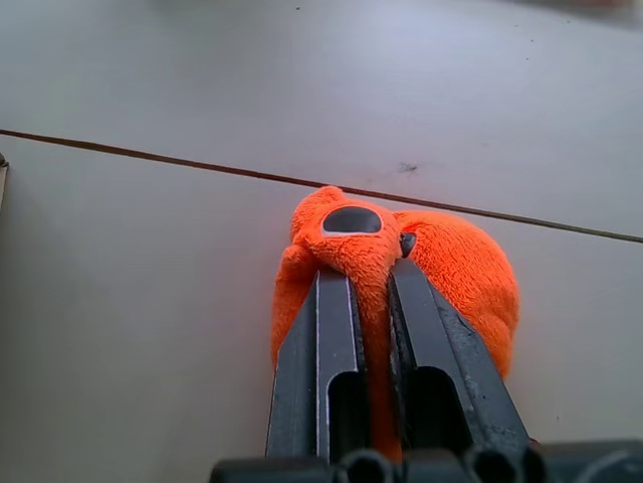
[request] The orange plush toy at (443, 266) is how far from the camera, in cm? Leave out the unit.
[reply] 10
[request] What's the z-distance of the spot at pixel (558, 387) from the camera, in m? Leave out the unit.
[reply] 0.11
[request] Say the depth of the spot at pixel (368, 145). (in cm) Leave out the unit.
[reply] 15
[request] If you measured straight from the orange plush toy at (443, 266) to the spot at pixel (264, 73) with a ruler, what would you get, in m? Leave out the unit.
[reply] 0.12
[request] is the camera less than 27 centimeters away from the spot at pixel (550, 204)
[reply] yes
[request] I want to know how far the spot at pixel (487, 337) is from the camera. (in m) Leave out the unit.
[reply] 0.09
